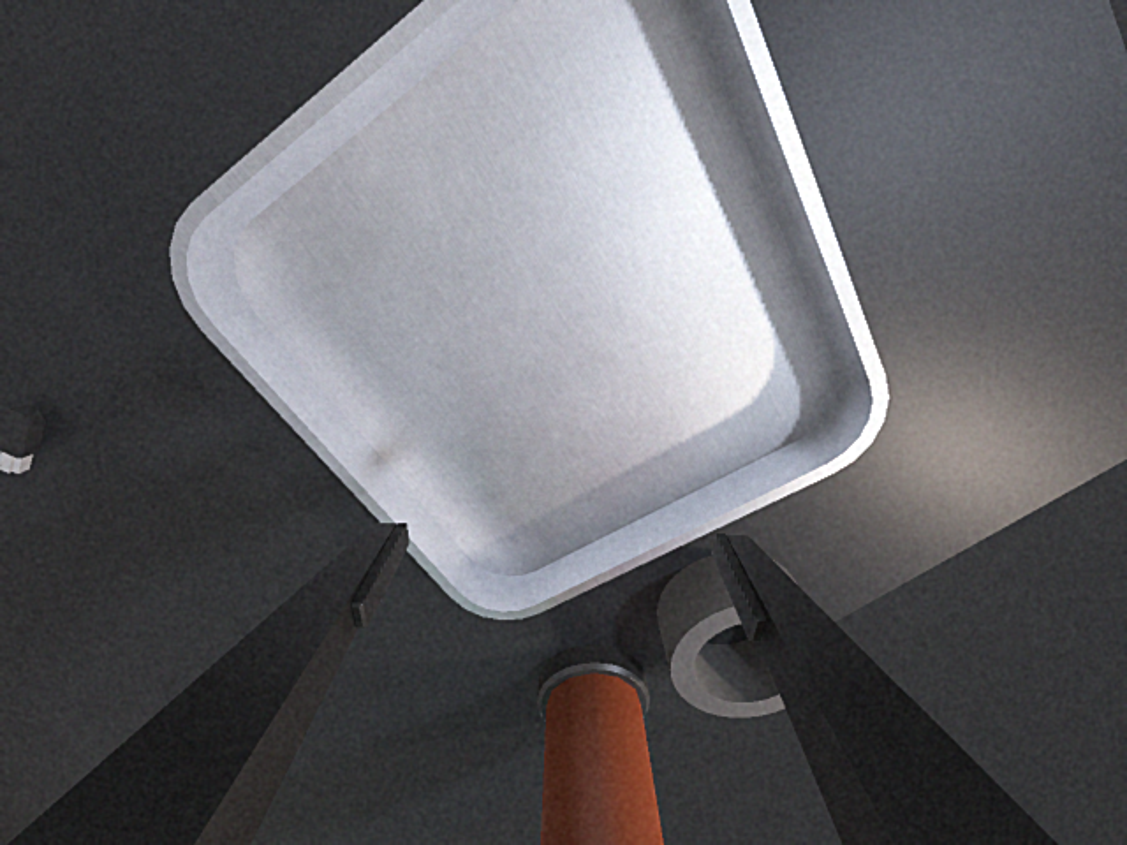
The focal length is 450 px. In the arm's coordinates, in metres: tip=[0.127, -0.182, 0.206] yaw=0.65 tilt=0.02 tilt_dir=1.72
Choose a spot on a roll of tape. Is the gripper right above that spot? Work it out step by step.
Roll of tape: pixel (717, 666)
Where the gripper would land: (563, 346)
Error right in the picture ~ 0.123 m
Error up in the picture ~ -0.236 m
Picture right, in the arm's axes = (cos(yaw), sin(yaw)) = (cos(0.65), sin(0.65)) = (0.796, 0.605)
Picture up, in the arm's axes = (-sin(yaw), cos(yaw)) = (-0.605, 0.796)
Move = error right * picture right + error up * picture up = 0.123 * (0.796, 0.605) + (-0.236) * (-0.605, 0.796) = (0.241, -0.113) m
New position = tip + move = (0.127, -0.182) + (0.241, -0.113) = (0.368, -0.295) m
Distance to move = sqrt(0.241**2 + (-0.113)**2) = 0.266 m
Lined up (within 0.02 m)? 0.266 >= 0.02, so no
